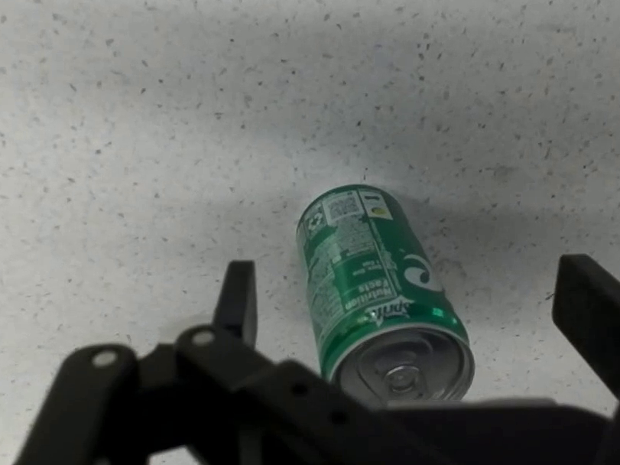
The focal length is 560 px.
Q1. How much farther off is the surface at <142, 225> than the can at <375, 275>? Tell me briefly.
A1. Just about 6.1 cm.

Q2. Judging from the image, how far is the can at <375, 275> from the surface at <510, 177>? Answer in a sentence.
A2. It comes to 11.6 cm.

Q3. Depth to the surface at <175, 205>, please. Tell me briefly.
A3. Around 27.0 cm.

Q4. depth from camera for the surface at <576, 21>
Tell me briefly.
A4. Estimated at 24.6 cm.

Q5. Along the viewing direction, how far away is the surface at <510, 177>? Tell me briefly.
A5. 28.7 cm or so.

